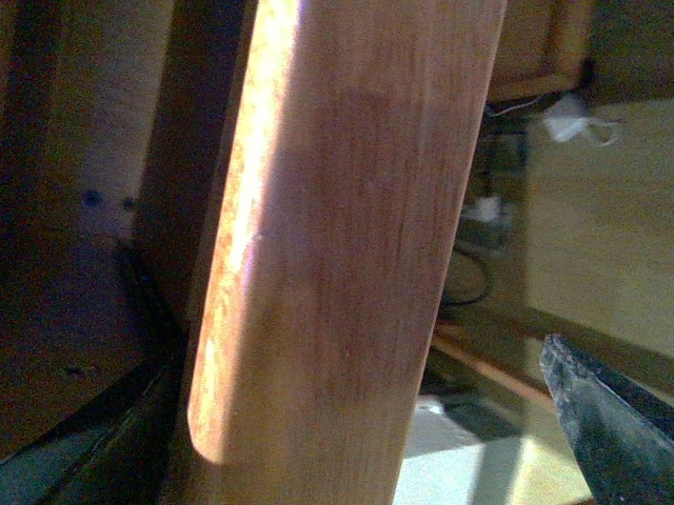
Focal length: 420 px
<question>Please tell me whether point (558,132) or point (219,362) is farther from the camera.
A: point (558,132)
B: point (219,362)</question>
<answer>A</answer>
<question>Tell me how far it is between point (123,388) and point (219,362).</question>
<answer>2.4 centimetres</answer>
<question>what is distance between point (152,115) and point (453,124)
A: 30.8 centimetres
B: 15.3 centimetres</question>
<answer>A</answer>
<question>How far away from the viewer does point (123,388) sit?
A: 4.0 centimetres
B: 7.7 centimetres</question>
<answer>B</answer>
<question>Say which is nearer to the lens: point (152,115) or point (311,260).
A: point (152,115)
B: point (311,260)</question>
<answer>B</answer>
